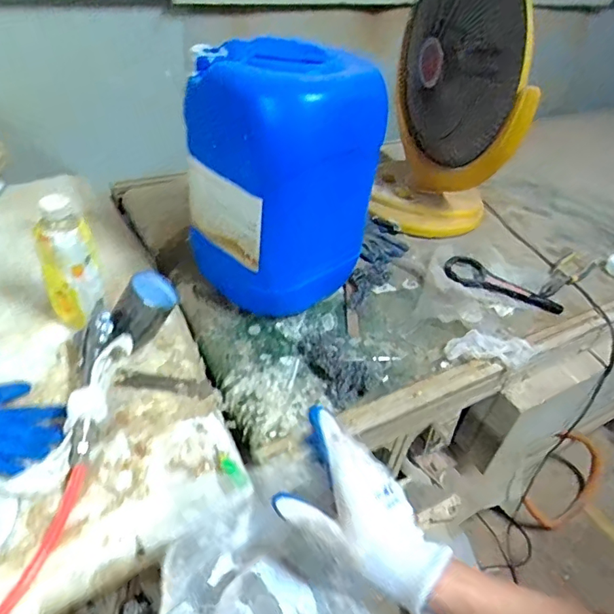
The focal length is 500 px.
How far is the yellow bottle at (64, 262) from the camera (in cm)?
79.0
